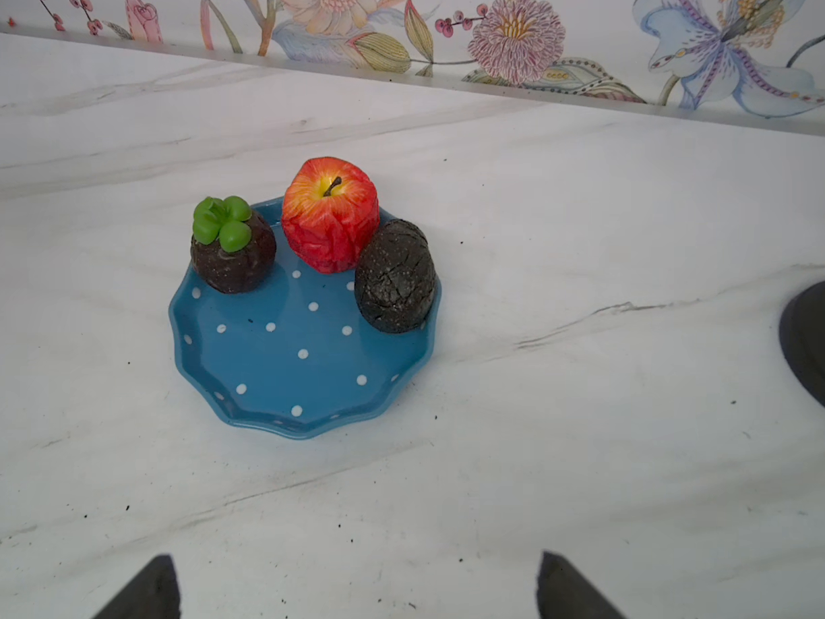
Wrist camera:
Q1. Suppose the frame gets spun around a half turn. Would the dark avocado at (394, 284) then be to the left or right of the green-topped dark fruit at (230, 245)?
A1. left

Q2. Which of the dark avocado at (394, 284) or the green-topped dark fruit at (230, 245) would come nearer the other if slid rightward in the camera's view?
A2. the green-topped dark fruit

